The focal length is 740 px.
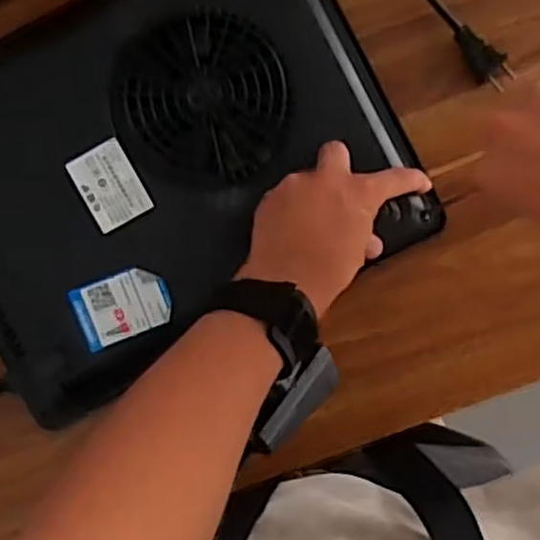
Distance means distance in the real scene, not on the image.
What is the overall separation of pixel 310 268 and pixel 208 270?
119 mm

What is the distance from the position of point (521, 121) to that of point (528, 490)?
0.267m

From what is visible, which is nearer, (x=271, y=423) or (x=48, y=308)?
(x=271, y=423)

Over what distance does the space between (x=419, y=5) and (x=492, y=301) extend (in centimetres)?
22.8

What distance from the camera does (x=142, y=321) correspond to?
521 millimetres

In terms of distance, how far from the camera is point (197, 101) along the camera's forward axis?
514mm

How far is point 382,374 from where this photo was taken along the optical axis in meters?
0.581

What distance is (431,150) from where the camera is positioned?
0.547 metres

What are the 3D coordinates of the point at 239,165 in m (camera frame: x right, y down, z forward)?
(-0.021, -0.074, 0.518)

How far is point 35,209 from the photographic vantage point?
0.511m

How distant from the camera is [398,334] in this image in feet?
1.885

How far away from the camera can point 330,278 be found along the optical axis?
433mm

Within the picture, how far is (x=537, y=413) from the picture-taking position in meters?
1.500

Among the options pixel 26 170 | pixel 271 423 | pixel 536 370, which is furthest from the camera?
pixel 536 370

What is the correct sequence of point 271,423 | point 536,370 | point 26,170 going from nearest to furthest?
point 271,423 → point 26,170 → point 536,370

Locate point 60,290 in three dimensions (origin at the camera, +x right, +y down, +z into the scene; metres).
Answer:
(-0.147, 0.014, 0.518)

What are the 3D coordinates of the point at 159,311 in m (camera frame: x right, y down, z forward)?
(-0.077, 0.029, 0.519)

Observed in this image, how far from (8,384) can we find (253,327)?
10.89 inches

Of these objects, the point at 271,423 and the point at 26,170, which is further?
the point at 26,170

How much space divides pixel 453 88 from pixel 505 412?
1127mm

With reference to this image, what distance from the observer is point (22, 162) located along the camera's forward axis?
19.98 inches

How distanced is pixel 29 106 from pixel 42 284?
123mm
